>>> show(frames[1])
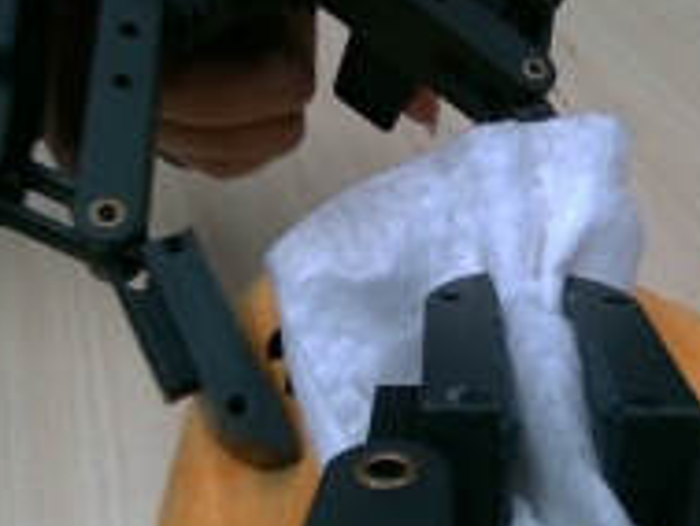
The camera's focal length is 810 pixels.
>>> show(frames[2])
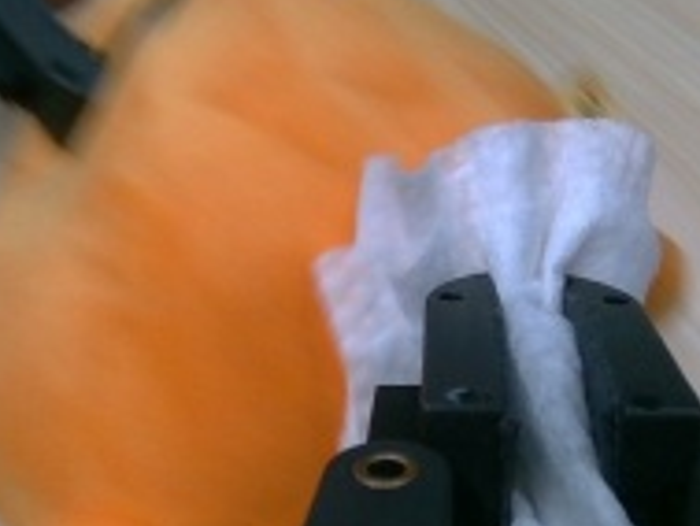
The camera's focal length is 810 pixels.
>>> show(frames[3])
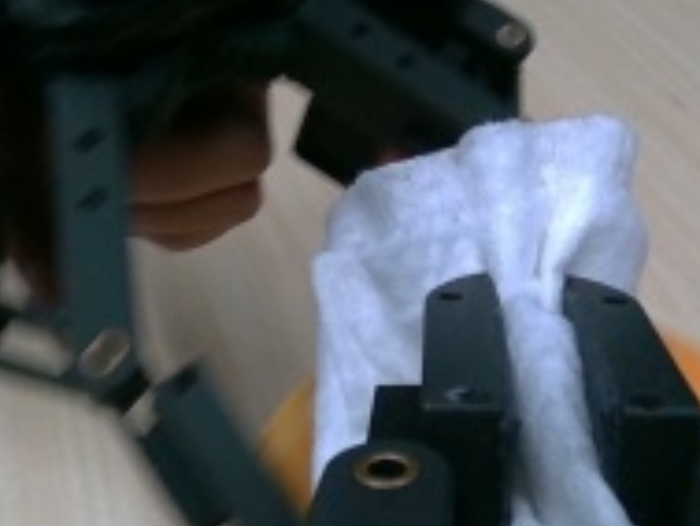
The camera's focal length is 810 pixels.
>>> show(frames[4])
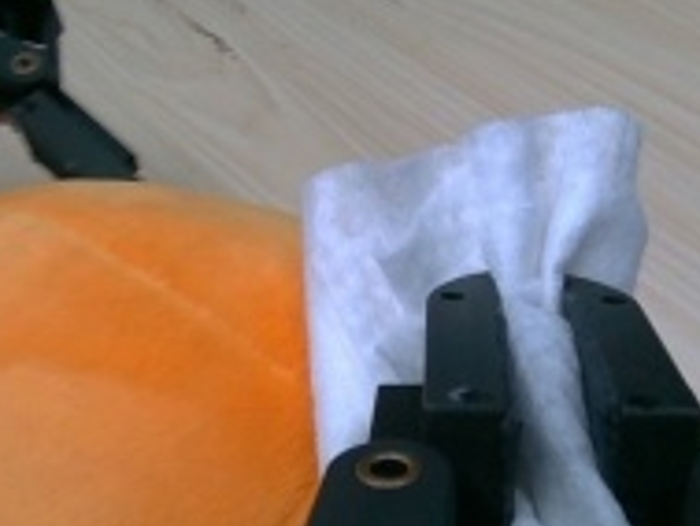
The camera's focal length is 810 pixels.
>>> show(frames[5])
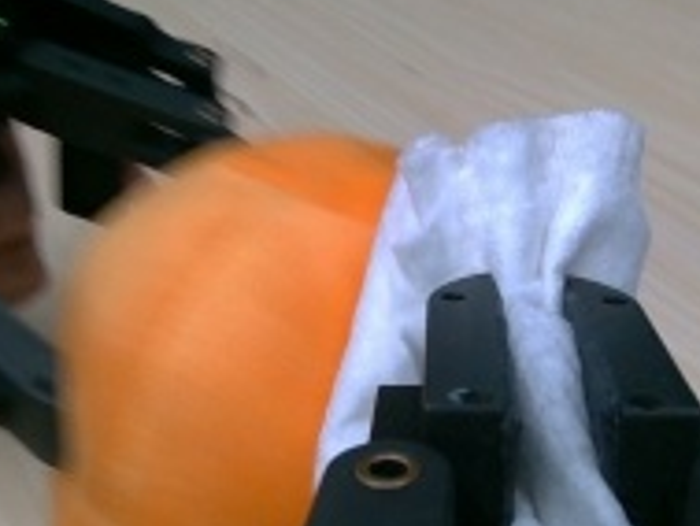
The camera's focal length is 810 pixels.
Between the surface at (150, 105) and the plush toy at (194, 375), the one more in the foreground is the plush toy at (194, 375).
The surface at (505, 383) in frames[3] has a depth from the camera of 7.7 centimeters.
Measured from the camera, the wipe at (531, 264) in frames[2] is 11.1 centimeters away.
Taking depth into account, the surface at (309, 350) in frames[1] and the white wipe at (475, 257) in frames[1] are 2.8 centimeters apart.
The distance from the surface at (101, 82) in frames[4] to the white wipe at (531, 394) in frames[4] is 35.5 centimeters.
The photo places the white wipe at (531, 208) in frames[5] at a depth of 12.1 centimeters.
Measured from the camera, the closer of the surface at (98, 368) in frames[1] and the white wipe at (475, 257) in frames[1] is the white wipe at (475, 257) in frames[1].
